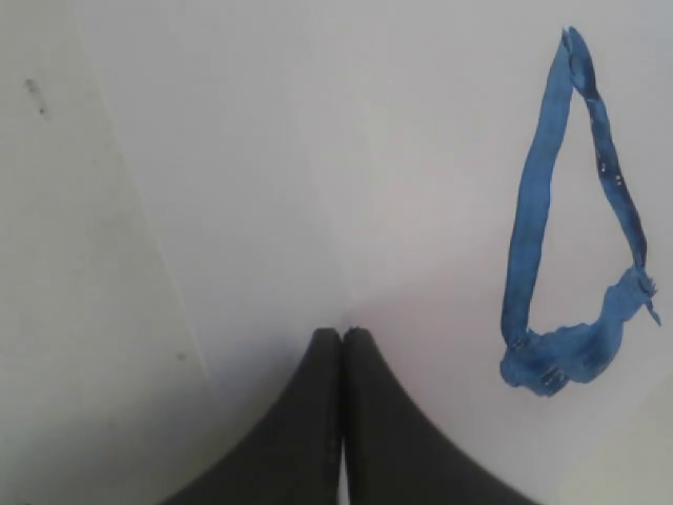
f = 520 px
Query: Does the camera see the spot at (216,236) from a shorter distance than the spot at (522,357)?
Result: yes
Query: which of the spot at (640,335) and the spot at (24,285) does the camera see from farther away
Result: the spot at (640,335)
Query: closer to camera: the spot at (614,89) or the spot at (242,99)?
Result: the spot at (242,99)
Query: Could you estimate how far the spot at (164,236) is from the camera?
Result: around 11.3 cm
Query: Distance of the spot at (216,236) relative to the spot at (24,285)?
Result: around 3.8 cm
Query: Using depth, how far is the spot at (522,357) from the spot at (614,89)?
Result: around 11.6 cm
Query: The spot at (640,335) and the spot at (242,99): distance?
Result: around 17.9 cm
